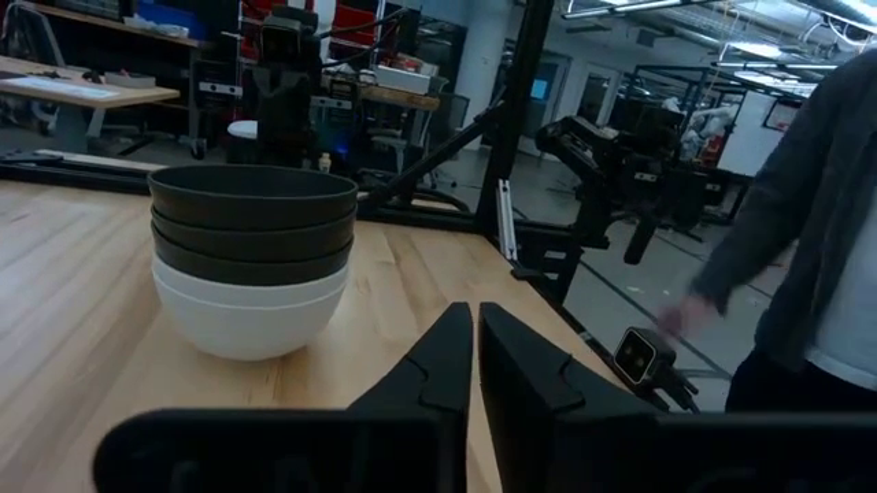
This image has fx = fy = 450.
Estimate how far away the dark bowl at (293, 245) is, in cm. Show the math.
True size ~ 12.6 cm
Opposite edges: (163, 234), (352, 237)
Apparent size = sqrt((352 - 163)**2 + (237 - 234)**2) = 189 px
Depth = focal length * true size / apparent size = 450 * 12.6 / 189 = 30.0 cm
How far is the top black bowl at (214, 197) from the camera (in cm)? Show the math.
True size ~ 13.0 cm
Opposite edges: (154, 198), (356, 198)
Apparent size = 356 - 154 = 202 px
Depth = focal length * true size / apparent size = 450 * 13.0 / 202 = 29.0 cm
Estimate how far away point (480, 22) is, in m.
4.845
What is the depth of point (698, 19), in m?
4.812
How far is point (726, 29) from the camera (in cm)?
479.9
